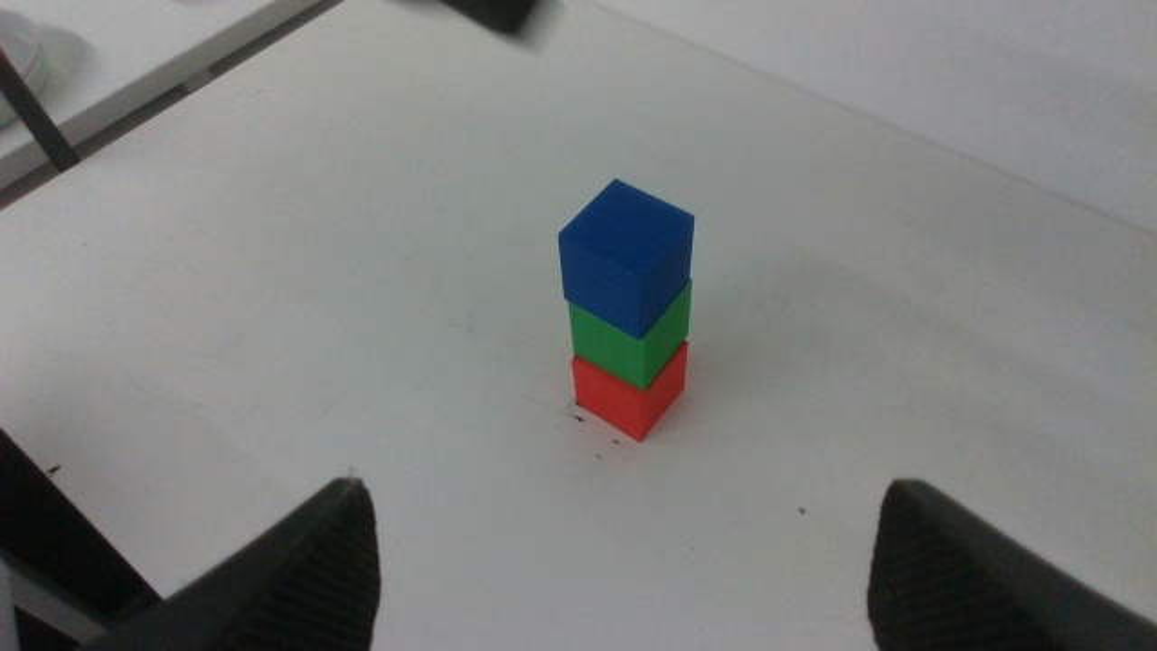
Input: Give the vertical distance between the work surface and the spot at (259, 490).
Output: 0.0 inches.
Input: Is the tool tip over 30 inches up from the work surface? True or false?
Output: False.
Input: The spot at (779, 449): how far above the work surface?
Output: 0.0 inches.
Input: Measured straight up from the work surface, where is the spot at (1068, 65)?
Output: 4.0 inches.
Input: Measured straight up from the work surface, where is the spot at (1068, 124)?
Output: 2.4 inches.
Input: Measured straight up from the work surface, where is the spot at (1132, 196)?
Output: 0.9 inches.
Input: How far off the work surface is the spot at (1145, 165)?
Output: 2.1 inches.
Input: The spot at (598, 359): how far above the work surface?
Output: 2.4 inches.
